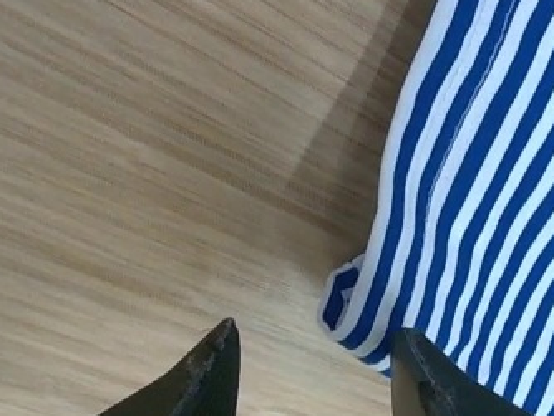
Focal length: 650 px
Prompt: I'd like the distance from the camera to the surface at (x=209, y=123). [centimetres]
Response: 15.2 cm.

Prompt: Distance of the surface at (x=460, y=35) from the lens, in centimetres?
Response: It's about 15.2 cm away.

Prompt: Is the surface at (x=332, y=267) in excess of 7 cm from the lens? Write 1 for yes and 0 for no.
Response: 1

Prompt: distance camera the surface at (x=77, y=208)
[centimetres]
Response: 15.2 cm from the camera.

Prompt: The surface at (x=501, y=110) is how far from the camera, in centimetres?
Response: About 16.0 cm.

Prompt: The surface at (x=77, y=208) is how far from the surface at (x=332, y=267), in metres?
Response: Around 0.064 m, point to point.

